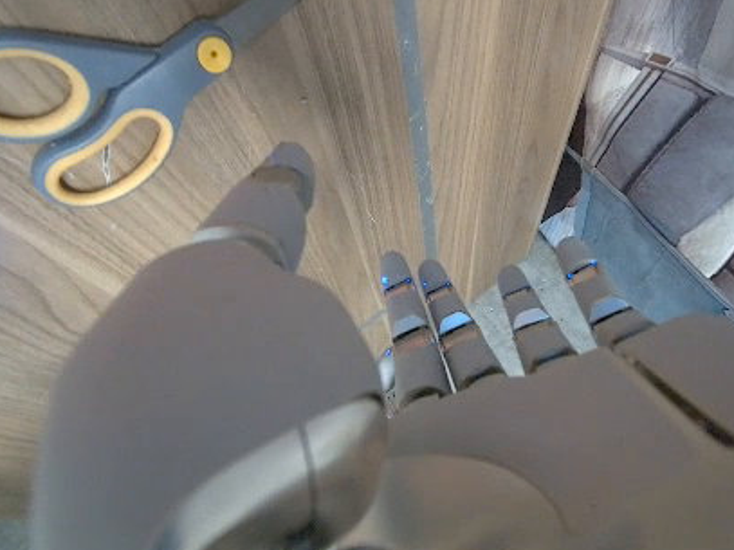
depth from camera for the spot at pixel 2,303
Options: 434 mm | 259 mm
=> 259 mm
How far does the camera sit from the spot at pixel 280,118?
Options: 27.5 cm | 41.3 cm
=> 27.5 cm
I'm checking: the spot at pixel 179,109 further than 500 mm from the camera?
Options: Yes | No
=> No
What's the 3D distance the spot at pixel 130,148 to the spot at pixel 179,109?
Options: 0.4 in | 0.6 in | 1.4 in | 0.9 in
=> 1.4 in
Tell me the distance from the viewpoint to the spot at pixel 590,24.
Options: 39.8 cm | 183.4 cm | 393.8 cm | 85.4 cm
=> 39.8 cm
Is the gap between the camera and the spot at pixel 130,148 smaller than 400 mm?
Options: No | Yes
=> Yes
